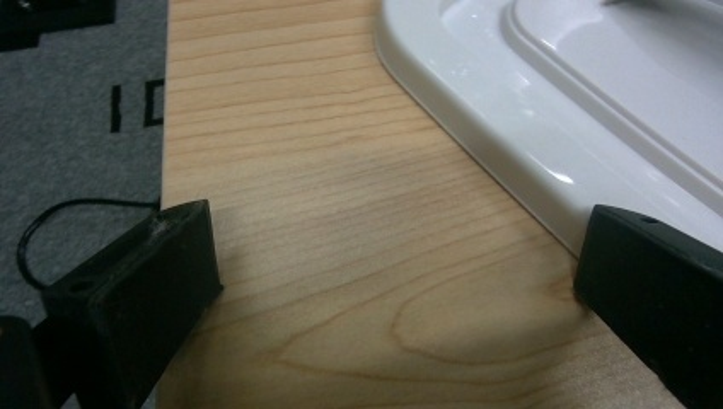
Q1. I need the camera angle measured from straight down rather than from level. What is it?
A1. 25°

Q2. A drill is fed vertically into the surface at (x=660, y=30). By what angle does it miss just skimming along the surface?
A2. 72°

